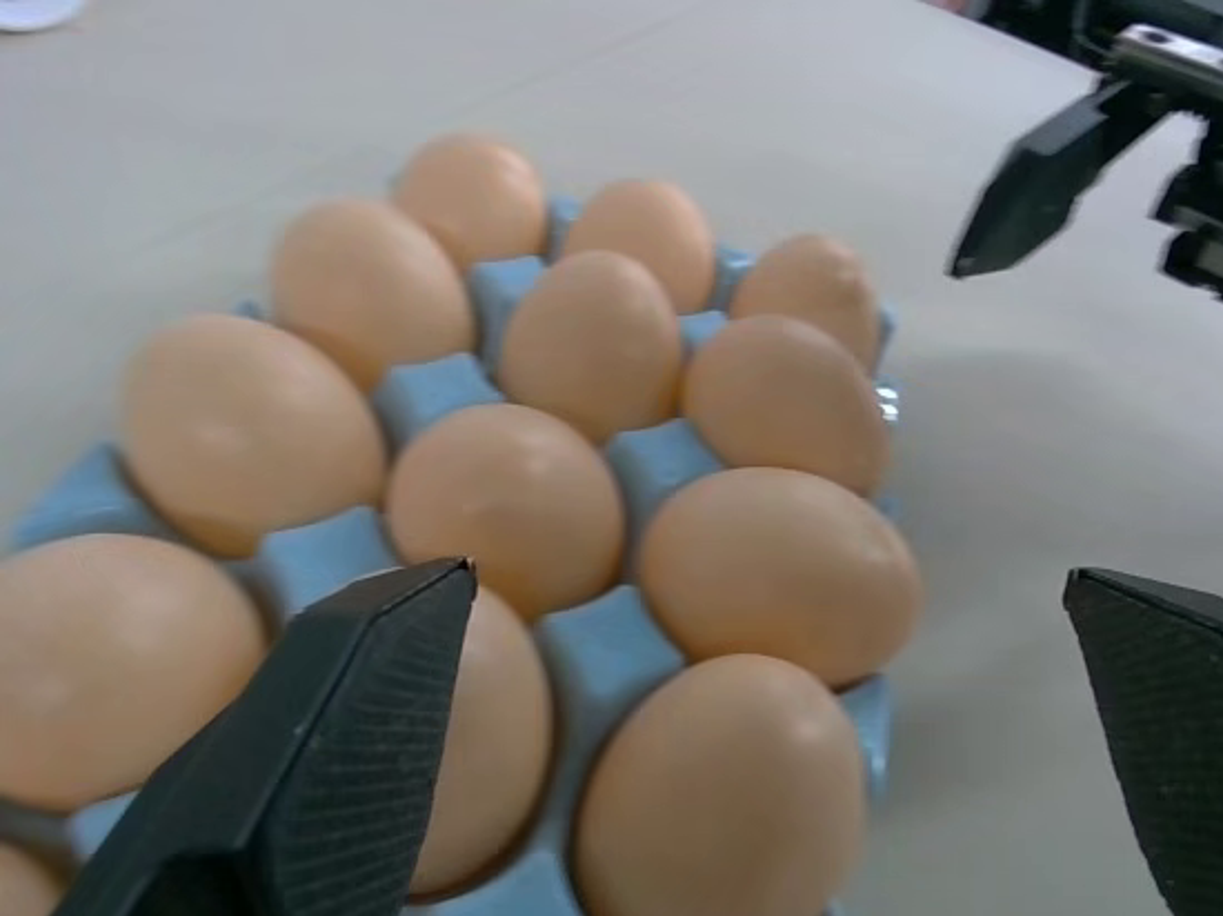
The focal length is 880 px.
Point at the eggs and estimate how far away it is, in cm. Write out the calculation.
Position in the image: (774, 574)
Endpoints: (640, 544), (921, 600)
Apparent size = √((921 − 640)² + (600 − 544)²) = 287 px
Physical size ≈ 5.0 cm
Distance = focal length × physical size / apparent size = 880 × 5.0 / 287 = 15.3 cm
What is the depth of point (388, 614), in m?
0.076
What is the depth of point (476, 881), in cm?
12.1
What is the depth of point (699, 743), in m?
0.120
